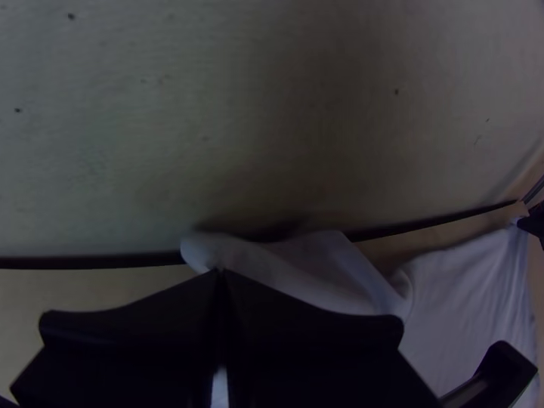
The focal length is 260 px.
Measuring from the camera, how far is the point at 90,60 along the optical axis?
7.4 cm

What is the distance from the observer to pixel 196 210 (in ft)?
0.571

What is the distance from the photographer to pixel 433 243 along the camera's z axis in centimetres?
28.9

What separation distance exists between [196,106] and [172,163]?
0.127ft

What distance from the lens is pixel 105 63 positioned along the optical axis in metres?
0.079

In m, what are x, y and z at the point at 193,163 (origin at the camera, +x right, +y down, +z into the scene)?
(-0.044, -0.023, 0.140)

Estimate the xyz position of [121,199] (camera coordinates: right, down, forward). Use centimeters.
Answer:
(-9.4, -0.3, 14.5)

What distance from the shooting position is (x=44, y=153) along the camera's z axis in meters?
0.098

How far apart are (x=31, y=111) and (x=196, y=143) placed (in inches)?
3.52

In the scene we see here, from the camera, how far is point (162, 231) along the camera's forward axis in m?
0.184

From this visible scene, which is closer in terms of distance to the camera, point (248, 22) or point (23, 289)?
point (248, 22)

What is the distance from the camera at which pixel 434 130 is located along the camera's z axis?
17.1 centimetres

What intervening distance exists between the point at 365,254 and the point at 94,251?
253 millimetres

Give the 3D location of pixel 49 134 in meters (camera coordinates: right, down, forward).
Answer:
(-0.108, -0.037, 0.091)

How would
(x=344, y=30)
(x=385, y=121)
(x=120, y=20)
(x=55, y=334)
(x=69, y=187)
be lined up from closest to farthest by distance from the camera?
(x=55, y=334), (x=120, y=20), (x=344, y=30), (x=69, y=187), (x=385, y=121)

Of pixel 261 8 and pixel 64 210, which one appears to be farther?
pixel 64 210

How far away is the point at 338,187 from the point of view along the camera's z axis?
195 millimetres

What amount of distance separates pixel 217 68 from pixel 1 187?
15.6cm

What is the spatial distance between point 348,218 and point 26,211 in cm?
27.2

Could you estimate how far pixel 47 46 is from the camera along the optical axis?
60 mm

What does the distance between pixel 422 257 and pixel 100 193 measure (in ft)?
1.007

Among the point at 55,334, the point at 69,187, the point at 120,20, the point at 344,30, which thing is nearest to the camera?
the point at 55,334

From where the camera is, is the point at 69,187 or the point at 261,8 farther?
the point at 69,187
